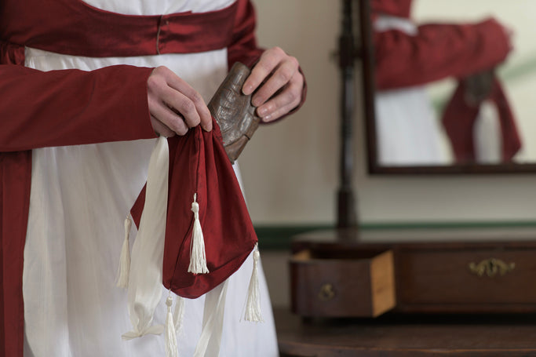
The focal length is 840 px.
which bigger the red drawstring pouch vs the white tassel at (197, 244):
The red drawstring pouch
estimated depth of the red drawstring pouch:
109.5 cm
